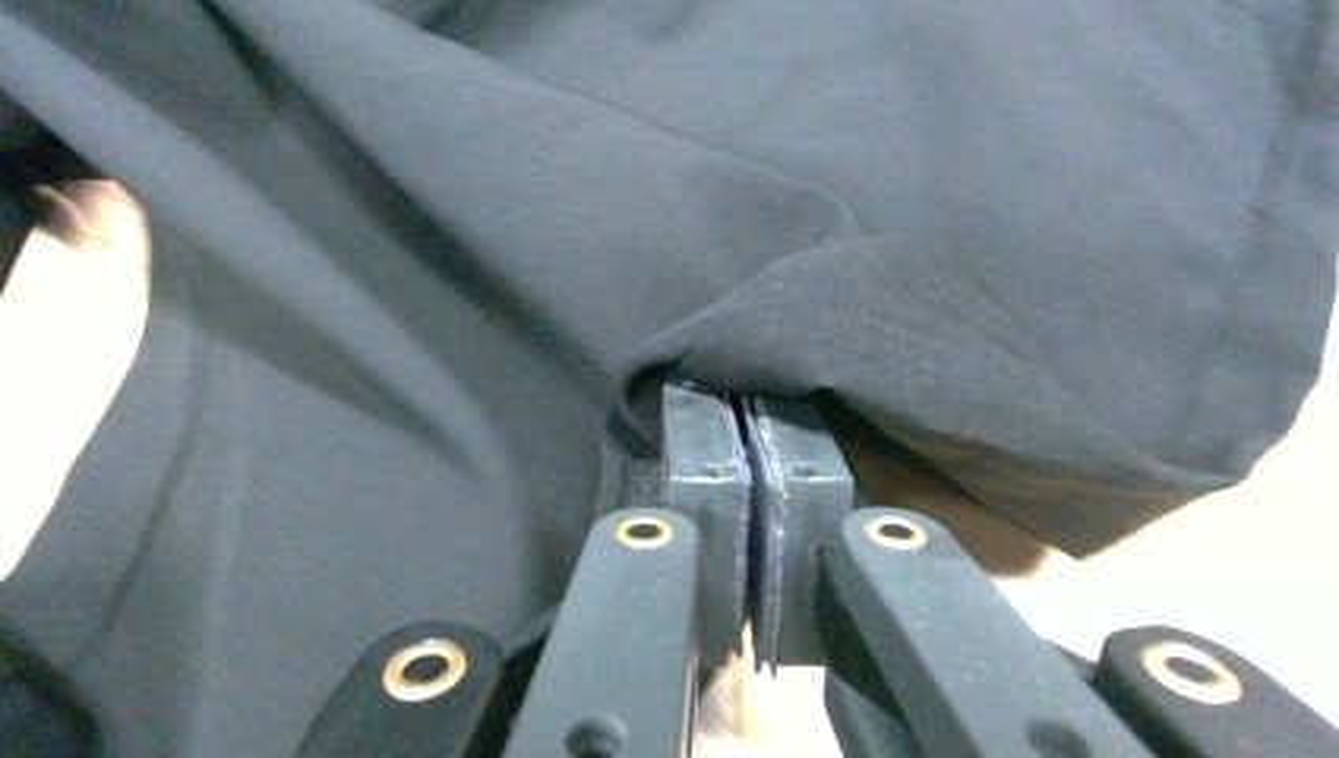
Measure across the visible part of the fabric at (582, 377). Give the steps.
True size ≈ 24.6 cm
Opposite edges: (127, 377), (1312, 377)
Size in pixels = 1312 - 127 = 1185 px
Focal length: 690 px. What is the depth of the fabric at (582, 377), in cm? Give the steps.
Depth = focal length · true size / size in pixels = 690 · 24.6 / 1185 = 14.3 cm
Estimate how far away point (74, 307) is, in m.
0.165
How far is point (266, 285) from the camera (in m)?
0.163
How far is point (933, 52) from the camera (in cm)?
16.5
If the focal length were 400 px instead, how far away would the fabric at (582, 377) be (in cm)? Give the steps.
Depth = focal length · true size / size in pixels = 400 · 24.6 / 1185 = 8.3 cm
